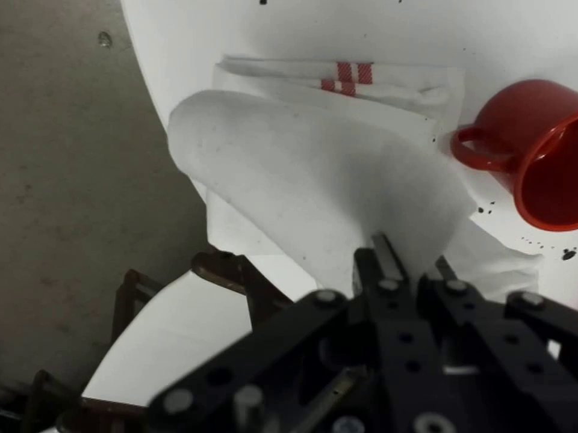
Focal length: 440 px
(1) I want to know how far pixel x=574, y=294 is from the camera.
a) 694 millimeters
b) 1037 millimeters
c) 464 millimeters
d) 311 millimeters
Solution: c) 464 millimeters
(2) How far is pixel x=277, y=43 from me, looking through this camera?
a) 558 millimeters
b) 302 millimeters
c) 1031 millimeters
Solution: b) 302 millimeters
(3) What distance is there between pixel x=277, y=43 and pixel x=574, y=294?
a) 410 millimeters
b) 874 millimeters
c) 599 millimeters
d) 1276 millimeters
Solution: a) 410 millimeters
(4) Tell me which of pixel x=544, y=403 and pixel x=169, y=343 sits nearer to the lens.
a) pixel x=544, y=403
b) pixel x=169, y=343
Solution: a) pixel x=544, y=403
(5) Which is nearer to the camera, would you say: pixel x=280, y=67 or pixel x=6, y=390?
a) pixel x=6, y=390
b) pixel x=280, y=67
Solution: b) pixel x=280, y=67
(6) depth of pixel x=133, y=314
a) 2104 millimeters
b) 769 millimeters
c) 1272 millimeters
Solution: c) 1272 millimeters
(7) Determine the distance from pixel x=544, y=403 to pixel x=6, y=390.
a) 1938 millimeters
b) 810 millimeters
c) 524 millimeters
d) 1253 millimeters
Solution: a) 1938 millimeters
